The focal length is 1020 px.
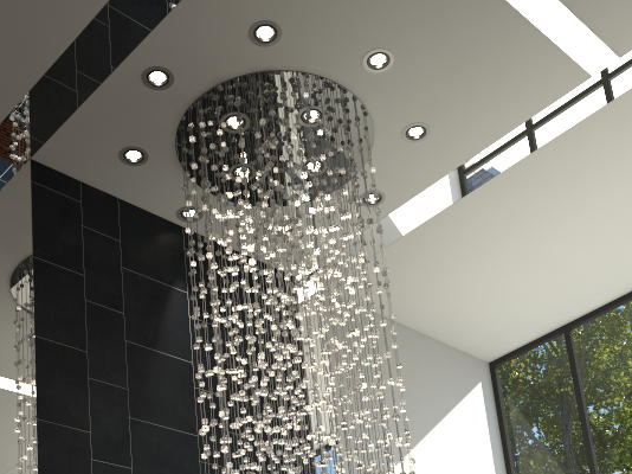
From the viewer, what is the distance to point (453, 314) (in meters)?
9.34

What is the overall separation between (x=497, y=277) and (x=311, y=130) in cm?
254

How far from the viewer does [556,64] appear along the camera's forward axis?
693cm

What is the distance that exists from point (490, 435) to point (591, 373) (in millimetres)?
1098

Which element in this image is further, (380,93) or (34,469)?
(380,93)

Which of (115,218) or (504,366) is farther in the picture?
(504,366)

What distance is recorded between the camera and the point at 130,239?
24.5 feet

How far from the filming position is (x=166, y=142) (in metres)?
7.18

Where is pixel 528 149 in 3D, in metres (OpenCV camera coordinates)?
(1.48, -0.58, 7.57)

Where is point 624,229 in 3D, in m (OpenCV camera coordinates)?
(2.46, -0.07, 8.48)

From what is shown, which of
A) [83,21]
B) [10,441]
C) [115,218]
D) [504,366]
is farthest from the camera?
[504,366]

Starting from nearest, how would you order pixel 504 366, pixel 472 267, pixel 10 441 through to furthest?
pixel 10 441 → pixel 472 267 → pixel 504 366

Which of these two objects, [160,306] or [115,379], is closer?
[115,379]

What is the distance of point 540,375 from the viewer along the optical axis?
9.70 meters

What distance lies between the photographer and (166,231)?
25.5ft

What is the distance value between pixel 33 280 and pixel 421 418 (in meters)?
3.73

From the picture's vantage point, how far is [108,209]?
7.46 meters

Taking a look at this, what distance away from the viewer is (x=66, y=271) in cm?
691

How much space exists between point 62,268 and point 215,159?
1270 millimetres

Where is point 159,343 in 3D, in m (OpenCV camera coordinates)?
(-1.08, 0.70, 7.17)

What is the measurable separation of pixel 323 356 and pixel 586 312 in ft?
12.9

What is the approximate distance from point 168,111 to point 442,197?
83.6 inches

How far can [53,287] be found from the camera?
22.2 feet
